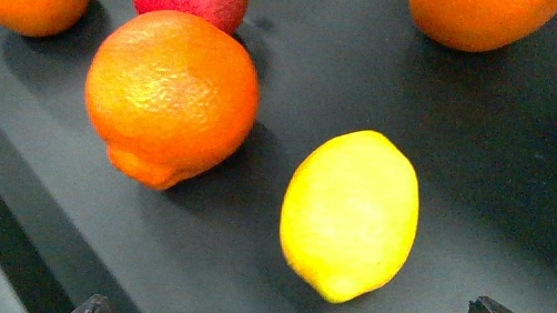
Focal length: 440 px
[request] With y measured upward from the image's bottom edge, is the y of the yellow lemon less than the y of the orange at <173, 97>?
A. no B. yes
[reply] B. yes
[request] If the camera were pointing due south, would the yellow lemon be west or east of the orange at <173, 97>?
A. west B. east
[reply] A. west
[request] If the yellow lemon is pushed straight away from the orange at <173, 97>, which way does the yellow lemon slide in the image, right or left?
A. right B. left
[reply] A. right
